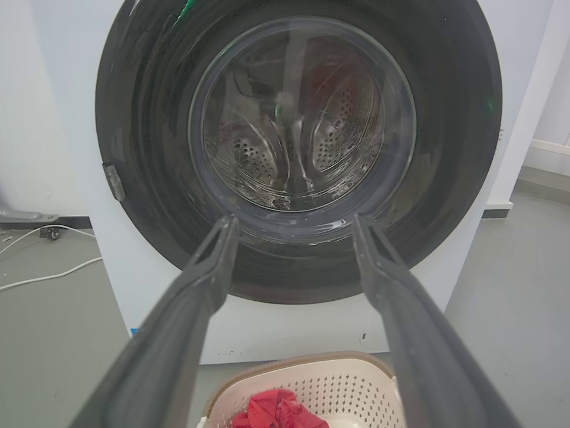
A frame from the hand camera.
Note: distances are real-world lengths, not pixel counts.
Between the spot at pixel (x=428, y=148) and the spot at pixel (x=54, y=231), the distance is 48.8 inches.
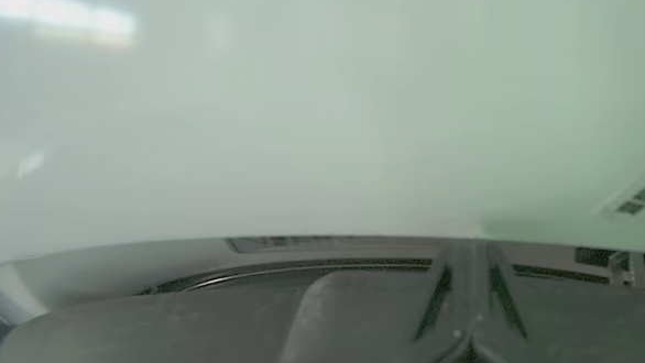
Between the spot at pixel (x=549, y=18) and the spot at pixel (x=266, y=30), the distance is 1.6 inches.
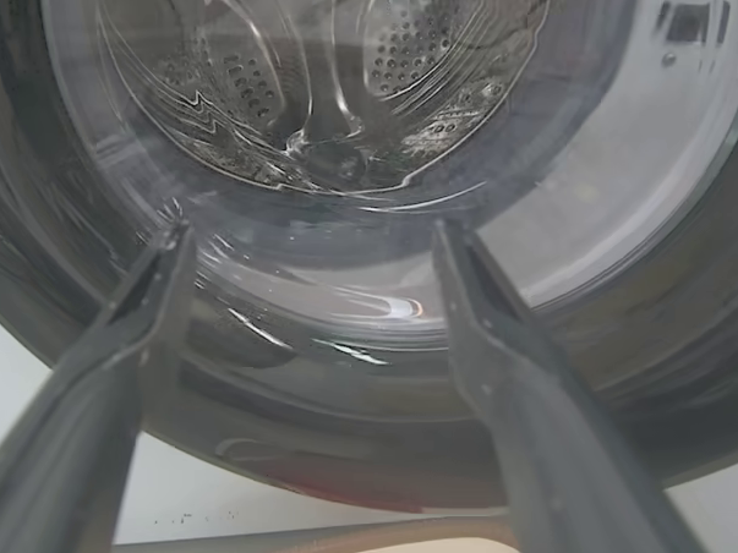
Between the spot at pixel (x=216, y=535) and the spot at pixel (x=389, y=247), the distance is 13.1 inches.
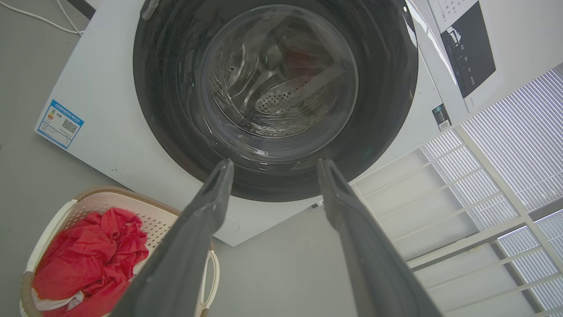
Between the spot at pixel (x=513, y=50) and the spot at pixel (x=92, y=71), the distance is 33.0 inches.
